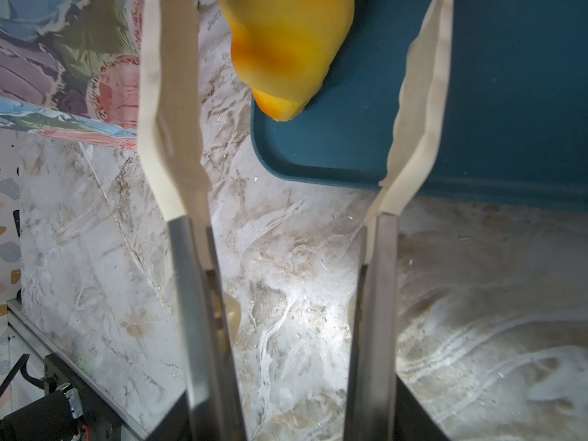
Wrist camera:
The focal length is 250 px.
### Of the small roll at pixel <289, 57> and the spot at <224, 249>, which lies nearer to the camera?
The small roll at pixel <289, 57>

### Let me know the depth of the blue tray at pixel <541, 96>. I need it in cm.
Approximately 10.3 centimeters

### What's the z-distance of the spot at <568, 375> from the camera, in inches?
Approximately 4.2 inches

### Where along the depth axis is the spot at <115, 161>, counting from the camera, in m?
Approximately 0.276 meters

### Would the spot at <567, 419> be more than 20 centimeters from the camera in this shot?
No

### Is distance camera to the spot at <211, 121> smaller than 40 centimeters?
Yes

